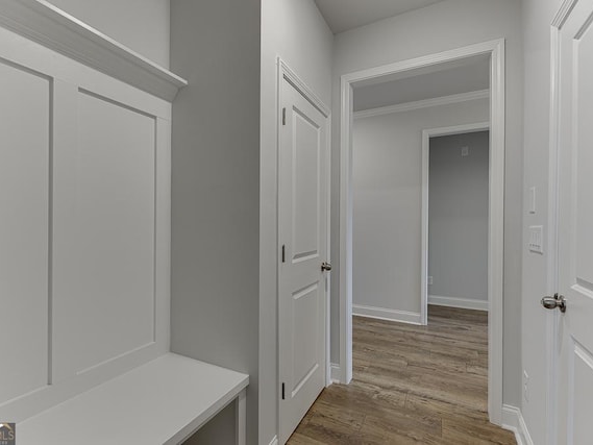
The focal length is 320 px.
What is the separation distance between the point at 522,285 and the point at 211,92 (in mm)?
2003

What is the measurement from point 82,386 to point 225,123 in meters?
1.29

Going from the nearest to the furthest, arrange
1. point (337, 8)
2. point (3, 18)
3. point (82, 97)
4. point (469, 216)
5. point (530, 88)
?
point (3, 18)
point (82, 97)
point (530, 88)
point (337, 8)
point (469, 216)

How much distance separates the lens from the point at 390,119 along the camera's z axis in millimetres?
3942

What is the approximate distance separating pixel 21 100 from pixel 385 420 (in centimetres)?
235

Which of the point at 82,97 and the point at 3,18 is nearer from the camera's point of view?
the point at 3,18

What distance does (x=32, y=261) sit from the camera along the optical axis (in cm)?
110

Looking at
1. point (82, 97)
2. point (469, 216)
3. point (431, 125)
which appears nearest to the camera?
point (82, 97)

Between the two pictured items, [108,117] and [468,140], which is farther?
[468,140]

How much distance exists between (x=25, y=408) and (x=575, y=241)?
2031 millimetres

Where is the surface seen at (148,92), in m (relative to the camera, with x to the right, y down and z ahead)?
(-0.72, -0.64, 1.53)

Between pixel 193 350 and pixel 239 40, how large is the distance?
1.54 meters

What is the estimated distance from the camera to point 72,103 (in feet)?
3.97

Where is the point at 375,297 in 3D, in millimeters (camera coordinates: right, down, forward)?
(959, 916, 3970)

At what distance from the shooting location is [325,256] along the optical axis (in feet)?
7.55

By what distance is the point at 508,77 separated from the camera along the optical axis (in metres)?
1.96

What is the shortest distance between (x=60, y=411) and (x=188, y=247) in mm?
810

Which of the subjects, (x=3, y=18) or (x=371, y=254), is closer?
(x=3, y=18)

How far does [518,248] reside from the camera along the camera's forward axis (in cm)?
194

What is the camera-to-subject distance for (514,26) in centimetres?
197

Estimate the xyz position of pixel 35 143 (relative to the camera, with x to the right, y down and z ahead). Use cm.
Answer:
(-93, -28, 111)

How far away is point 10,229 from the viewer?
1043 millimetres

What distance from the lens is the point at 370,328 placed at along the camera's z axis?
360 centimetres
